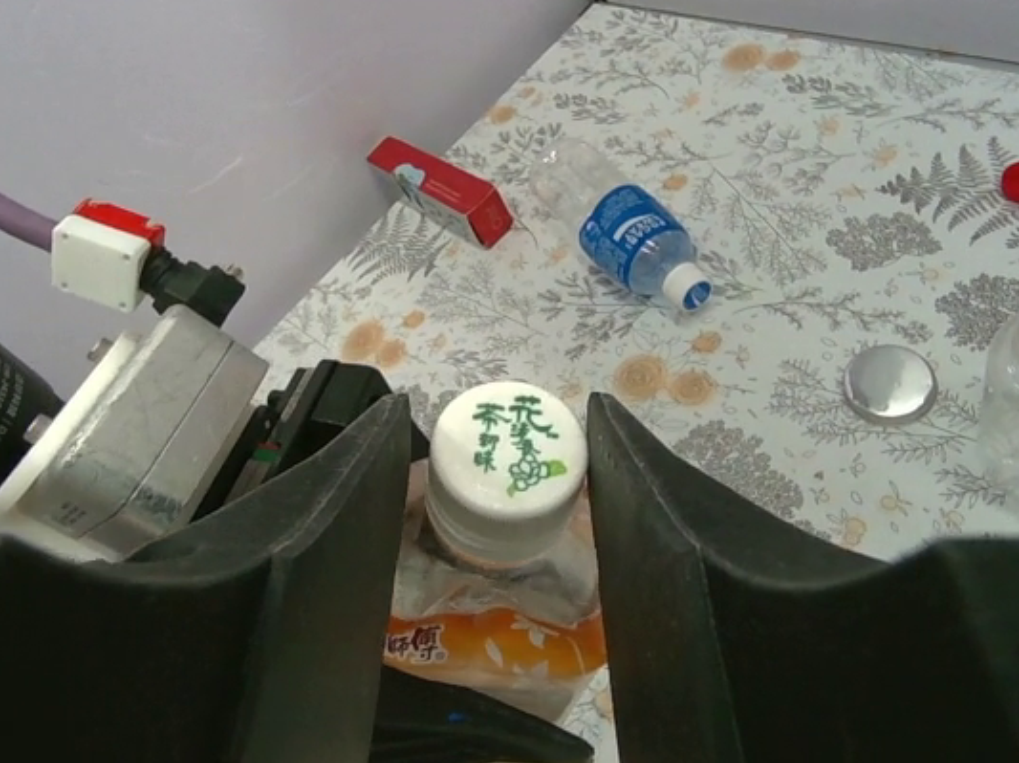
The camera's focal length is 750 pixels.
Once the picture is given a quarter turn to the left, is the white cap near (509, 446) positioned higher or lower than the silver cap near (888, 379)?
lower

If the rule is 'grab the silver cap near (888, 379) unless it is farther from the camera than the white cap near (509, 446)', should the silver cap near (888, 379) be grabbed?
no

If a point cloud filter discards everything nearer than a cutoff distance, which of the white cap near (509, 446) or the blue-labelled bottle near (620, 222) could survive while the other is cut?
the blue-labelled bottle

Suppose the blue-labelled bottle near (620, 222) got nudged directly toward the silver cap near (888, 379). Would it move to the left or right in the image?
right

